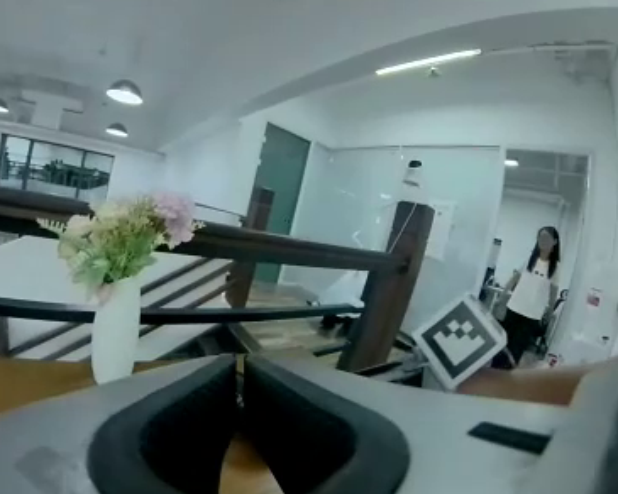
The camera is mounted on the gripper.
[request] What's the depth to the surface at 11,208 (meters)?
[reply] About 0.231 m.
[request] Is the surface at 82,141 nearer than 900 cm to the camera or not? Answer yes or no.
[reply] Yes.
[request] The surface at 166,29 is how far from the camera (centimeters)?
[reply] About 232.9 cm.
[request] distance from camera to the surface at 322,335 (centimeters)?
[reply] About 256.3 cm.
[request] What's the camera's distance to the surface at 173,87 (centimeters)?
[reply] About 358.6 cm.
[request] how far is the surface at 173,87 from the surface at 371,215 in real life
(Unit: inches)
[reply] About 155.5 in.
